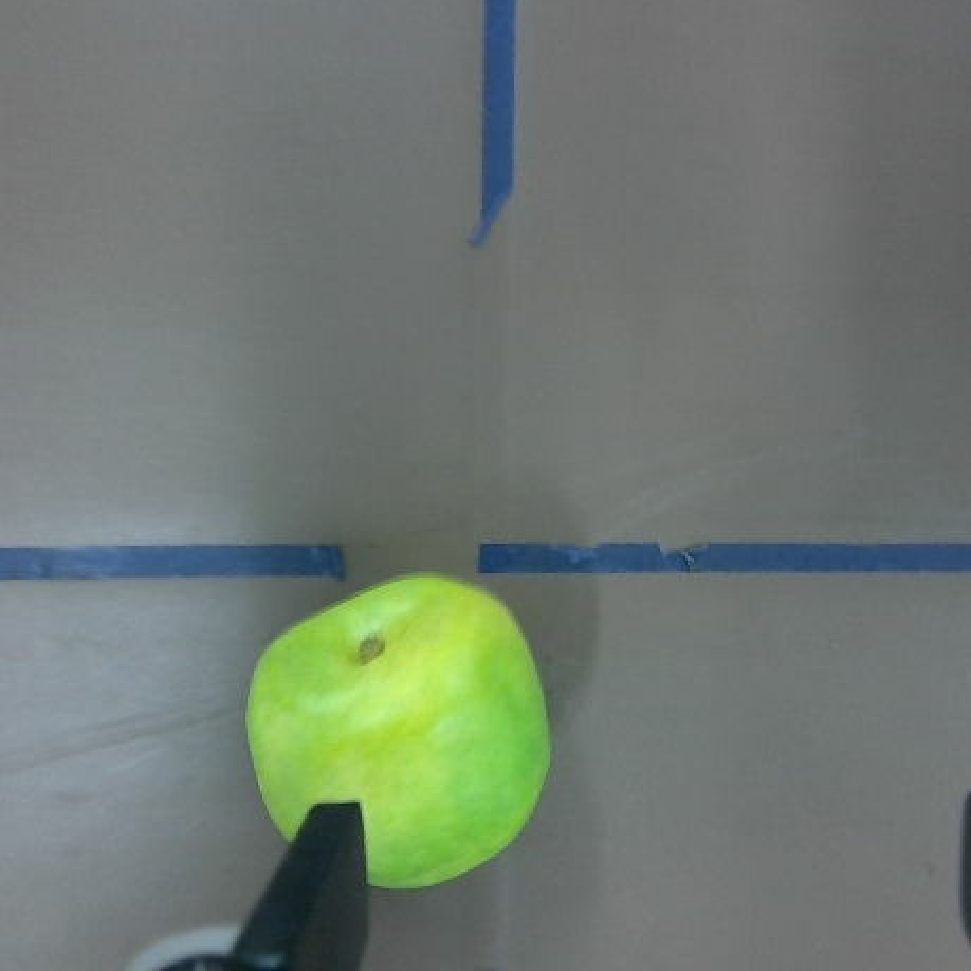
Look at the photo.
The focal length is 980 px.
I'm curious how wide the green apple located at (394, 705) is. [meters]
0.076 meters, roughly.
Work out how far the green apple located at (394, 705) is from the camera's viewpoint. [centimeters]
Around 24.9 centimeters.
